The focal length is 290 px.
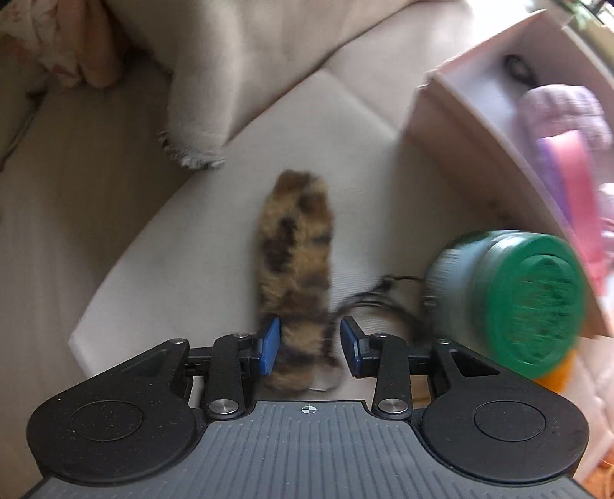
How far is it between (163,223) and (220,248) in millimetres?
49

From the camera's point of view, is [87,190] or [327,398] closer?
[327,398]

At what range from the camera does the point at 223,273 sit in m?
0.176

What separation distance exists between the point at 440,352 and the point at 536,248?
5.5 cm

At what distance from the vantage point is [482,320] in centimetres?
9.0

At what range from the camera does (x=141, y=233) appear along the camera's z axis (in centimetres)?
18.6

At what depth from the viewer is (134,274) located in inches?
7.27

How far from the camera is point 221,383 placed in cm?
6.9

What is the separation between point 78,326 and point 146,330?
8.8cm

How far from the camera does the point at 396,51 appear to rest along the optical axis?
6.71 inches

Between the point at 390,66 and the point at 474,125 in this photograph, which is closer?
the point at 474,125

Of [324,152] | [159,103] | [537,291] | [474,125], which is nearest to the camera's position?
[537,291]

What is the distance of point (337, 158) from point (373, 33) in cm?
11.6

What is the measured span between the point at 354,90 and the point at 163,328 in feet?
0.695

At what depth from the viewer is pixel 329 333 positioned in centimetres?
16.6

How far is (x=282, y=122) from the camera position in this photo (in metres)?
0.176

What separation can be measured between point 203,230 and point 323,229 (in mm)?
80

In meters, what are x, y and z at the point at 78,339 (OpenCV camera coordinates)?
(-0.208, 0.078, 0.189)

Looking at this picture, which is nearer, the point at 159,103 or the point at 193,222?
the point at 193,222

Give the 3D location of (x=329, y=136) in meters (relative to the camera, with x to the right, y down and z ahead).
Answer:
(0.013, -0.075, 0.174)

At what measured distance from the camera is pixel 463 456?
4.2 centimetres

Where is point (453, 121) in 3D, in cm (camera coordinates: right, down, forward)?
(6.7, -6.1, 11.1)

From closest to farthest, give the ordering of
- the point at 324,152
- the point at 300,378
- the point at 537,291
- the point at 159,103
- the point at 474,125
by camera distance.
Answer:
1. the point at 537,291
2. the point at 474,125
3. the point at 300,378
4. the point at 324,152
5. the point at 159,103
